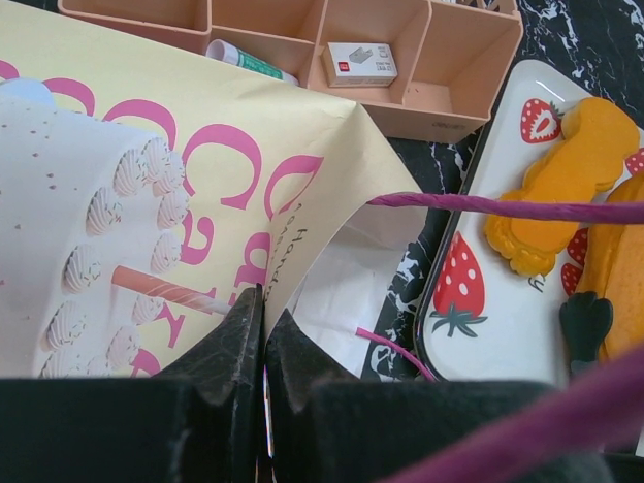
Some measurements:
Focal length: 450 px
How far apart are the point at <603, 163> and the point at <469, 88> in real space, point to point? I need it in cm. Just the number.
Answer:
14.3
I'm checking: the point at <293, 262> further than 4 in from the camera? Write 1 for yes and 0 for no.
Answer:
1
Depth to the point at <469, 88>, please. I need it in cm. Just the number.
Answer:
41.0
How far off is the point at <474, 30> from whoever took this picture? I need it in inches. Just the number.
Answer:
14.5
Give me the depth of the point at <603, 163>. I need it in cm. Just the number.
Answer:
43.4
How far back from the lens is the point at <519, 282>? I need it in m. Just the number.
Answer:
0.402
